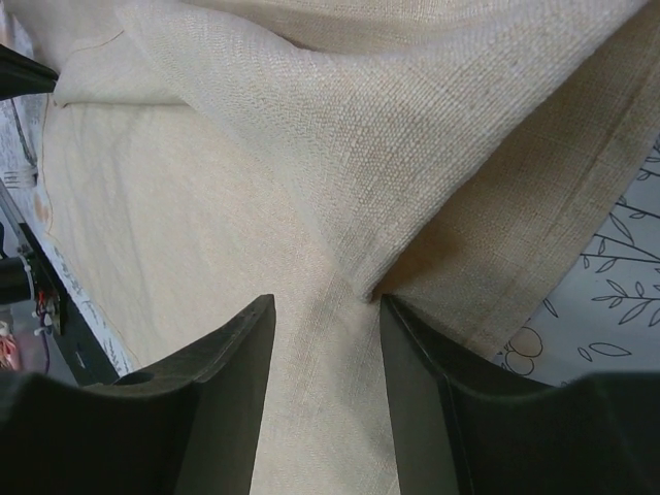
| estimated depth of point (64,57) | 14 inches |
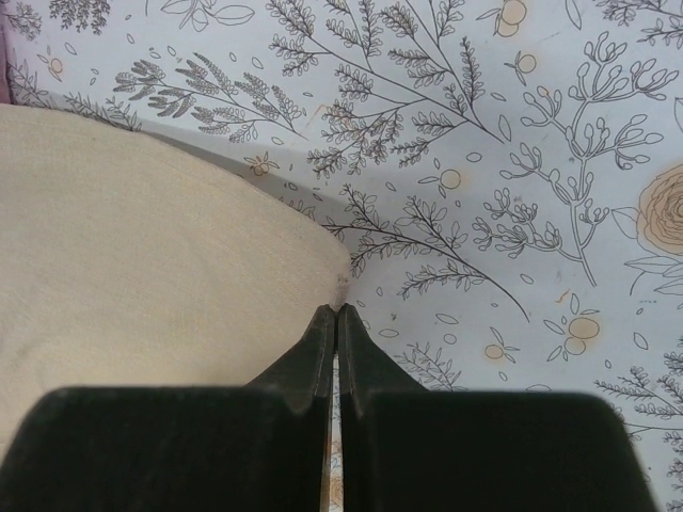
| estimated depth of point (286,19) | 7 inches |
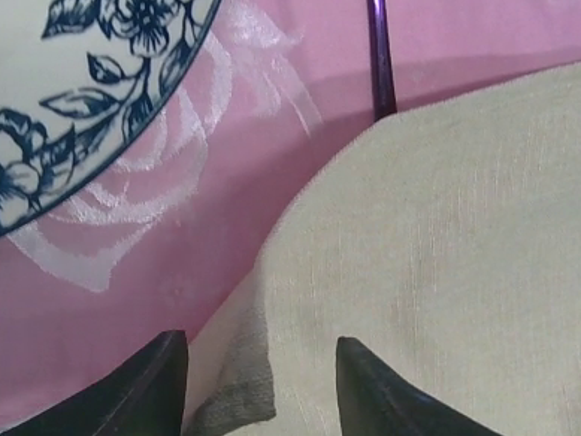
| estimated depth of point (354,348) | 5 inches |
